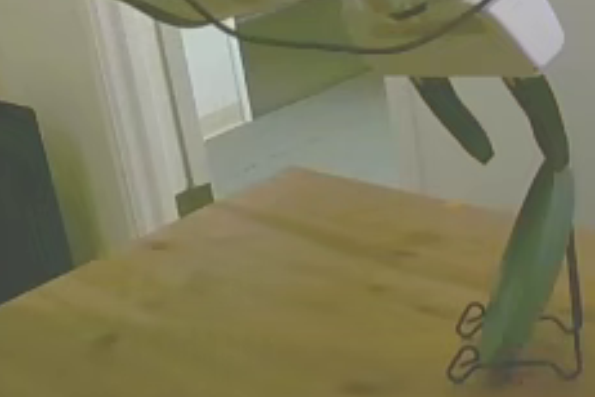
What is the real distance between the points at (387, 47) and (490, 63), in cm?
11.2
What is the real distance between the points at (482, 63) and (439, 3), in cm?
6.0
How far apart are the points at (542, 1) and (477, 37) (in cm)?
5.3
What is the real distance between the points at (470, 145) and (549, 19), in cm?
17.5
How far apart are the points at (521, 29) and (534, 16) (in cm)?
1.5
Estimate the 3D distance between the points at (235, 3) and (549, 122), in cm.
25.0
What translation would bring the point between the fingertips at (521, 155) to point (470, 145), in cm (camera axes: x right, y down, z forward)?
-4.1, -0.6, 1.9
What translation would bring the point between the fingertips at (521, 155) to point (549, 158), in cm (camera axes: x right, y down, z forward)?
1.8, -0.3, -4.6
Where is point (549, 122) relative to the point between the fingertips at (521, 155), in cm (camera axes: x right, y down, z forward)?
1.7, -3.0, -5.5
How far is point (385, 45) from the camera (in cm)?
79.5
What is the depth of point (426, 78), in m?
0.80
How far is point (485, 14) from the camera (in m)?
0.67
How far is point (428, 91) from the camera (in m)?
0.81
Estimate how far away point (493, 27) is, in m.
0.68
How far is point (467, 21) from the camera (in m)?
0.71
